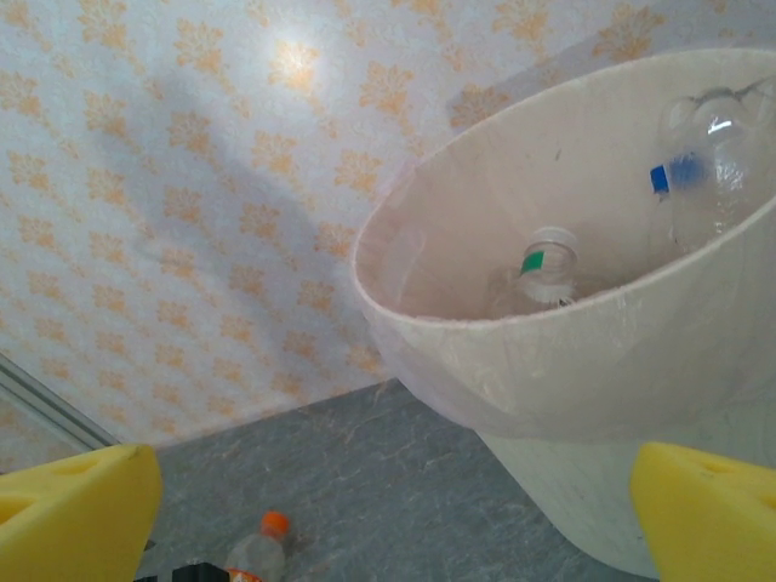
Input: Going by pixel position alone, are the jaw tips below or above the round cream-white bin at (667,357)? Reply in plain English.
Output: The jaw tips appear below the round cream-white bin at (667,357) in the picture.
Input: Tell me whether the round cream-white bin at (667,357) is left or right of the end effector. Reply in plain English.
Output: Right, that's it.
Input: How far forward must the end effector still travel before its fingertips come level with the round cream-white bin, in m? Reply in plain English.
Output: About 0.087m along the axis.
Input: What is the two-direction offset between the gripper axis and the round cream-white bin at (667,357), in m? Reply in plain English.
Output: Move the gripper 0.109m right and 0.034m down.
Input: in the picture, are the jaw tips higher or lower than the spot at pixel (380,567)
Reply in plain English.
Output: The jaw tips are higher in the picture.
